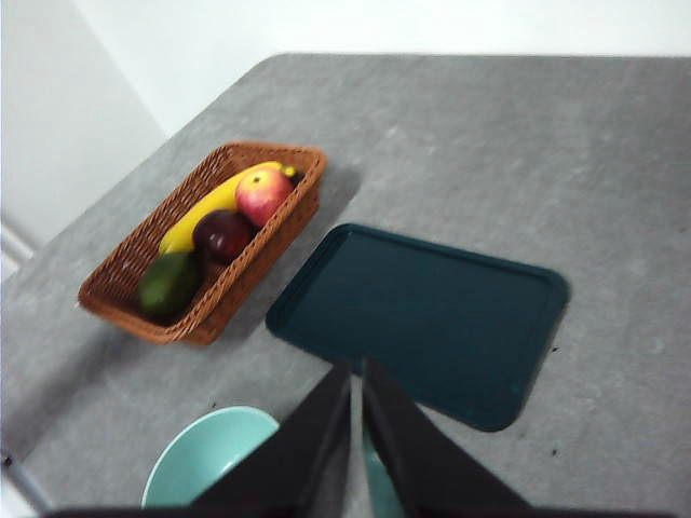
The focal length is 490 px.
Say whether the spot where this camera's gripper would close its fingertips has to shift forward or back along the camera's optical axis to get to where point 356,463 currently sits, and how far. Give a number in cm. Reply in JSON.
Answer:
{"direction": "forward", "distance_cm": 26.7}

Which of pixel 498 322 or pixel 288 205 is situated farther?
pixel 288 205

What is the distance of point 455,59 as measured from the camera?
77.3 centimetres

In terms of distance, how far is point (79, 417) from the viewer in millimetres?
510

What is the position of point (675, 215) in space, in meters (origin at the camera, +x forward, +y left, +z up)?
(0.457, -0.300, 0.040)

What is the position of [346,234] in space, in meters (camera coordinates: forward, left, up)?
(0.569, 0.009, 0.027)

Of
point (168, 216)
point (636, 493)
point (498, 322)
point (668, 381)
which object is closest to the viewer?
point (636, 493)

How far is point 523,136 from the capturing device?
598 millimetres

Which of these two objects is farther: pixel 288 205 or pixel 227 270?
pixel 288 205

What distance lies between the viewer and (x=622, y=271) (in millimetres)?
435

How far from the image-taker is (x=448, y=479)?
0.233ft

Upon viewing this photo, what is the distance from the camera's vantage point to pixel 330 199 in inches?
24.74

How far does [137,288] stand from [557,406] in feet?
1.413

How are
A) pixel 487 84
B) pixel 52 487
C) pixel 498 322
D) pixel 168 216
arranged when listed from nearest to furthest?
pixel 498 322 < pixel 52 487 < pixel 168 216 < pixel 487 84

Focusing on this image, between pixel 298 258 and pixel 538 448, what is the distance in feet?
1.062

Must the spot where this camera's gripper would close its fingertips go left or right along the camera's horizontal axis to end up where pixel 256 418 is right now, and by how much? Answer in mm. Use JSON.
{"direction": "left", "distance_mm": 77}

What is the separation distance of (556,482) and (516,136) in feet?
1.337

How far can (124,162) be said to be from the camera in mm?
1234

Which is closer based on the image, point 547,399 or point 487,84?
point 547,399

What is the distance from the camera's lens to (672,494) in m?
0.315

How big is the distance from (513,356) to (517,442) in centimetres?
7.0

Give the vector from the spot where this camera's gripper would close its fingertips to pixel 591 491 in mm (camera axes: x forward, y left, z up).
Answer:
(207, -159, -129)

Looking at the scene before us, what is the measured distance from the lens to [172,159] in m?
0.832

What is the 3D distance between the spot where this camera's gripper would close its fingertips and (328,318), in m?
0.373

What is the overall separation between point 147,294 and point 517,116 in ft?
1.624

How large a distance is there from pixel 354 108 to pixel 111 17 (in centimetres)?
80.3

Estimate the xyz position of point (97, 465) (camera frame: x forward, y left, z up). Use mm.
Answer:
(463, 243, -197)
